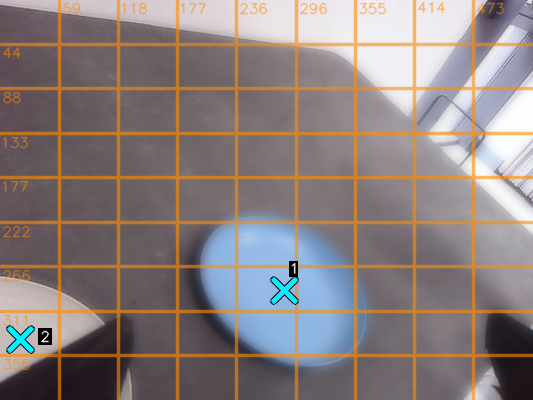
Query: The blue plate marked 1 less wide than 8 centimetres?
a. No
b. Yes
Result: a
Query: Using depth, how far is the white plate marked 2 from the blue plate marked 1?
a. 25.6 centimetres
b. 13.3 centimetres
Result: a
